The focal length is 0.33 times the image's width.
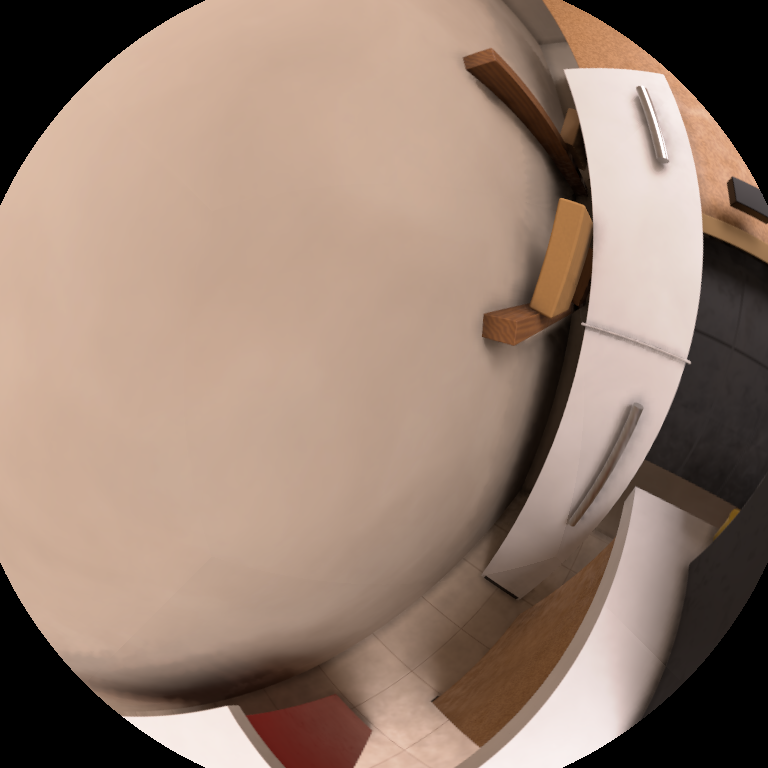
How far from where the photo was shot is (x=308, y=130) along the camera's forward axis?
130 mm

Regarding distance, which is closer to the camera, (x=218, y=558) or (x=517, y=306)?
(x=218, y=558)

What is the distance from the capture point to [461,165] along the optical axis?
24.3 centimetres

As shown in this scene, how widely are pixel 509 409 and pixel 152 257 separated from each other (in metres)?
0.716

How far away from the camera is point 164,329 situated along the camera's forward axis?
128 millimetres

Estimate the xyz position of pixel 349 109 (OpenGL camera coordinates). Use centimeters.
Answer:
(-3.2, 25.6, -13.7)

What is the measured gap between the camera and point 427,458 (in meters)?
0.404

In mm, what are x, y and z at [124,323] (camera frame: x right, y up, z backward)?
(-176, 41, -105)

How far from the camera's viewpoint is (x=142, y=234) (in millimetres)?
93

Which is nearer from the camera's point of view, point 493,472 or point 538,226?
point 538,226

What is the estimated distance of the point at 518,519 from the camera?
706 mm

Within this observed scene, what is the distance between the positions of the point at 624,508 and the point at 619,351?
38.4cm

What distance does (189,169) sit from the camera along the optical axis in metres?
0.093

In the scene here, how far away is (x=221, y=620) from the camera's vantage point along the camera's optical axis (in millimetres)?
221

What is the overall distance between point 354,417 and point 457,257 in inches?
9.37

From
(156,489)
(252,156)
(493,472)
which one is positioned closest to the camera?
(252,156)

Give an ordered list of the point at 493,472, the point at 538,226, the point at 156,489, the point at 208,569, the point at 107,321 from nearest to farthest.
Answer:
the point at 107,321, the point at 156,489, the point at 208,569, the point at 538,226, the point at 493,472

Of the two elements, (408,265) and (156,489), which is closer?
(156,489)

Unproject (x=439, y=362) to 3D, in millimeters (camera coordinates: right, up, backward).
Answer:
(75, 29, -338)

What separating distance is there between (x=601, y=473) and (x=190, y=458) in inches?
29.38

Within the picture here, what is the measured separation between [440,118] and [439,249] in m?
0.195

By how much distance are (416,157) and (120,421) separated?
372mm

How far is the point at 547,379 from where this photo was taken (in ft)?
2.781
